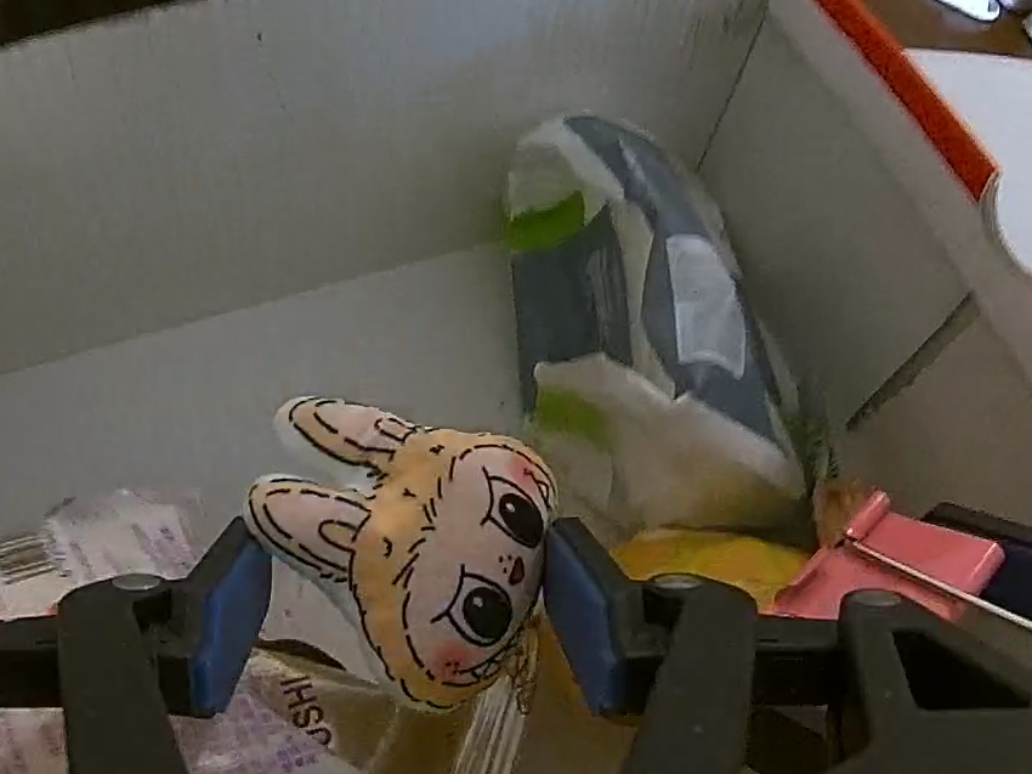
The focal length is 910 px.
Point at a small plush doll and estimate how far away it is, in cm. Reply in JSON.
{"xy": [431, 555], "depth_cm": 13.8}
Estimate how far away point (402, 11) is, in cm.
19.2
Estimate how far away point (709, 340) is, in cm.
18.6
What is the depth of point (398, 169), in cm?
23.3
